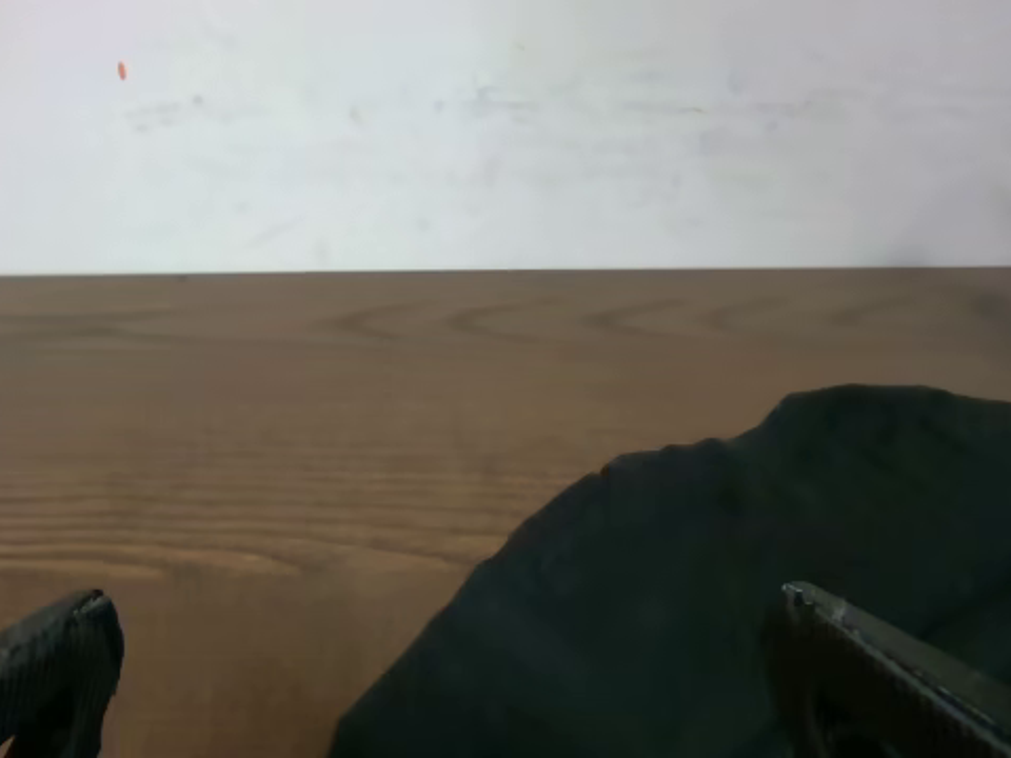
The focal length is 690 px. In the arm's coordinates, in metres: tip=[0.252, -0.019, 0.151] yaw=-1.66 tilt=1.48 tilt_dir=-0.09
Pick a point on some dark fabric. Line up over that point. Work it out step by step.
Dark fabric: pixel (820, 550)
Going straight down, the gripper lands: below the picture
Offset right in the picture ≈ 0.187 m
Offset up in the picture ≈ 0.173 m
Picture right, in the arm's axes = (cos(yaw), sin(yaw)) = (cos(-1.66), sin(-1.66)) = (-0.089, -0.996)
Picture up, in the arm's axes = (-sin(yaw), cos(yaw)) = (0.996, -0.089)
Move = offset right · picture right + offset up · picture up = 0.187 · (-0.089, -0.996) + 0.173 · (0.996, -0.089) = (0.156, -0.202) m
Goal = tip + move = (0.252, -0.019) + (0.156, -0.202) = (0.408, -0.221) m
Length of the move = √(0.156² + (-0.202)²) = 0.255 m
Lined up already (within 0.02 m)? 0.255 ≥ 0.02, so no
